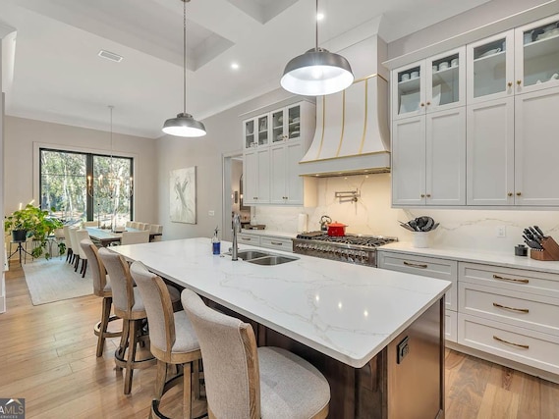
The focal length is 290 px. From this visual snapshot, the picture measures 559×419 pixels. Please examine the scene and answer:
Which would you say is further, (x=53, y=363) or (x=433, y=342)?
(x=53, y=363)

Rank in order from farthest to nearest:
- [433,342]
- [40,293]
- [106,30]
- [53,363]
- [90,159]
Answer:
[90,159]
[40,293]
[106,30]
[53,363]
[433,342]

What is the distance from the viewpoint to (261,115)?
4541 mm

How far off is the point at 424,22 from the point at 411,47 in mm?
252

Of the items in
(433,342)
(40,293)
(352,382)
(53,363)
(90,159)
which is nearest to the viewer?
(352,382)

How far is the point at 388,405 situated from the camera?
116cm

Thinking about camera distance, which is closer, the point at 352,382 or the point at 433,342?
the point at 352,382

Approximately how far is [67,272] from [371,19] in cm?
620

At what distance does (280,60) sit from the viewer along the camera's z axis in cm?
396

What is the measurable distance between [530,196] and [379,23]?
2.23 metres

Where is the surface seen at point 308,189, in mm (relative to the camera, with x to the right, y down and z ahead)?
(413, -276, 4090)

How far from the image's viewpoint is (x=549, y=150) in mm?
2263

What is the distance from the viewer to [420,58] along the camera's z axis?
2913mm

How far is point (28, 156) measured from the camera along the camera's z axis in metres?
6.25

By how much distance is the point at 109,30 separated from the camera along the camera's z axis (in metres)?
3.37

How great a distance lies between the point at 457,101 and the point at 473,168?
0.64m

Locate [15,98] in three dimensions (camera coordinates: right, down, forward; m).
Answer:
(-4.92, -2.06, 5.35)

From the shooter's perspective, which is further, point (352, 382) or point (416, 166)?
point (416, 166)

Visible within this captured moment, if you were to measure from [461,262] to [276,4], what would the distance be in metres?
3.06

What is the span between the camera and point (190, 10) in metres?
2.89

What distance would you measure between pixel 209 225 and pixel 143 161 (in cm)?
342

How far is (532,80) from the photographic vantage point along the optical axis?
236cm

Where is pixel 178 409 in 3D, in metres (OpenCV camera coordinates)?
(-0.67, 1.32, 1.90)
